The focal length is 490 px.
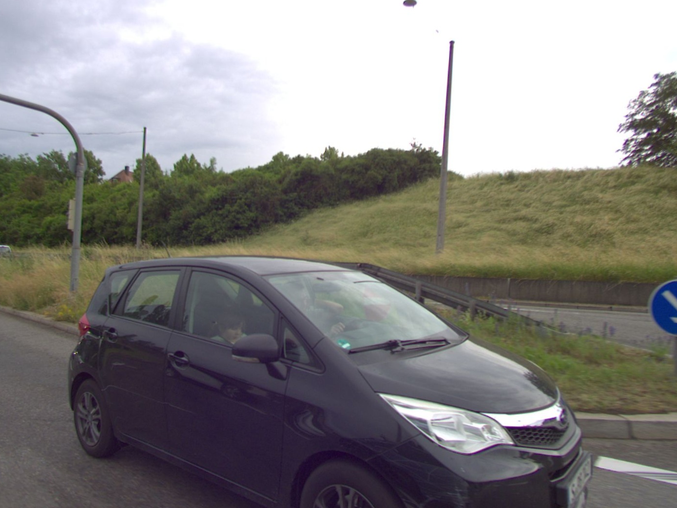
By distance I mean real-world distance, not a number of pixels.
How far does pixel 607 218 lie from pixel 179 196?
31173 mm

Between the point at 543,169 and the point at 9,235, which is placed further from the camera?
the point at 9,235

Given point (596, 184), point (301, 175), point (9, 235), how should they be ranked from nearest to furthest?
point (596, 184) → point (301, 175) → point (9, 235)

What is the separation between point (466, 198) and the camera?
110 ft

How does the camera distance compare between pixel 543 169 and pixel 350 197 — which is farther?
pixel 350 197

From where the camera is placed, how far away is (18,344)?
29.4 ft

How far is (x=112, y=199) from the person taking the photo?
51713 millimetres

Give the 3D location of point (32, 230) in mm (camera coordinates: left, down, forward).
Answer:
(34938, -2621, 52528)

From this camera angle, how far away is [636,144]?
38.7 metres

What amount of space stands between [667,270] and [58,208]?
56447 mm

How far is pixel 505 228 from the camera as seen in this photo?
2701cm

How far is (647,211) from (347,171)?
71.5 ft

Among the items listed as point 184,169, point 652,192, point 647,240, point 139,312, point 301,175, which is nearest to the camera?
point 139,312

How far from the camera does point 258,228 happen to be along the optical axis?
38.4 metres

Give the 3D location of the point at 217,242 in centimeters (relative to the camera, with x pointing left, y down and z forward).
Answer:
(972, -91, 3808)

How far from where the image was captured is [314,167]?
130 feet

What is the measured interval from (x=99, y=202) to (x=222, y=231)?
2492 centimetres

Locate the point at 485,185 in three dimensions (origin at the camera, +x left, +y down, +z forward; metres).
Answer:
(-10.43, -4.82, 36.26)

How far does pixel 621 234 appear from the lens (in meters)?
23.9

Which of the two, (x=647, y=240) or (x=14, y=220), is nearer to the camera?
(x=647, y=240)

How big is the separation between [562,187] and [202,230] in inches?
1009

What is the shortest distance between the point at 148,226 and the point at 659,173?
124ft

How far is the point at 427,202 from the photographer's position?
35.2m
